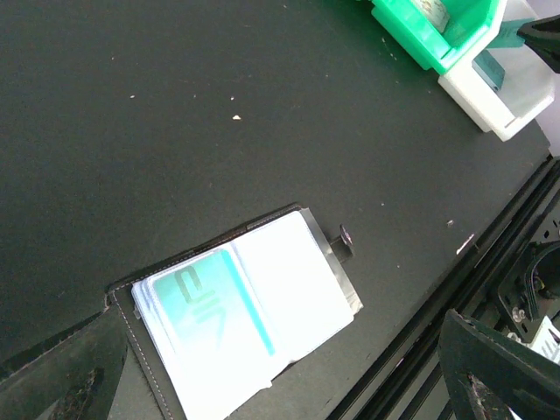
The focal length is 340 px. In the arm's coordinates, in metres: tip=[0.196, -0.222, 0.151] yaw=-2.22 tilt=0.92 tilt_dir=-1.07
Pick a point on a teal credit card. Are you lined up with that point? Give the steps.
Teal credit card: at (206, 302)
Where the gripper would land if it went straight down: (181, 337)
Gap right in the image ≈ 0.014 m
Gap up in the image ≈ 0.022 m
Image right, in the arm's axes = (cos(yaw), sin(yaw)) = (cos(-2.22), sin(-2.22)) = (-0.605, -0.797)
Image up, in the arm's axes = (-sin(yaw), cos(yaw)) = (0.797, -0.605)
Move = gap right · image right + gap up · image up = 0.014 · (-0.605, -0.797) + 0.022 · (0.797, -0.605) = (0.009, -0.024) m
Goal = tip + move = (0.196, -0.222) + (0.009, -0.024) = (0.205, -0.246) m
Length of the move = √(0.009² + (-0.024)²) = 0.026 m
Lined up (within 0.02 m)? 0.026 ≥ 0.02, so no
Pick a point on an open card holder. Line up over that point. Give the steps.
Open card holder: at (237, 325)
Where the gripper would land if it went straight down: (181, 337)
Gap right in the image ≈ 0.036 m
Gap up in the image ≈ 0.009 m
Image right, in the arm's axes = (cos(yaw), sin(yaw)) = (cos(-2.22), sin(-2.22)) = (-0.605, -0.797)
Image up, in the arm's axes = (-sin(yaw), cos(yaw)) = (0.797, -0.605)
Move = gap right · image right + gap up · image up = 0.036 · (-0.605, -0.797) + 0.009 · (0.797, -0.605) = (-0.015, -0.034) m
Goal = tip + move = (0.196, -0.222) + (-0.015, -0.034) = (0.181, -0.256) m
Length of the move = √((-0.015)² + (-0.034)²) = 0.037 m
Lined up before moving (within 0.02 m)? 0.037 ≥ 0.02, so no
